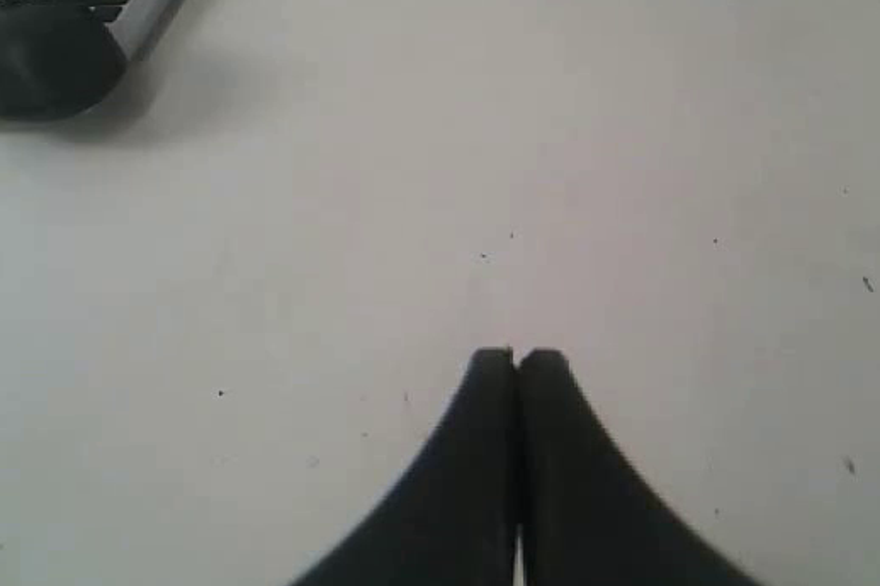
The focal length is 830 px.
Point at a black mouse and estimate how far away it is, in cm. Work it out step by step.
Location: (46, 61)
Edge pixels: (46, 5), (46, 119)
Size in the image = 119 - 5 = 114 px
Physical size ≈ 4.9 cm
Distance from the camera = focal length · physical size / size in the image = 830 · 4.9 / 114 = 35.7 cm
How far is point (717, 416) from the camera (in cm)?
26.0
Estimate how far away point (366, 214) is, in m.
0.343
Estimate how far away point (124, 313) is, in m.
0.308
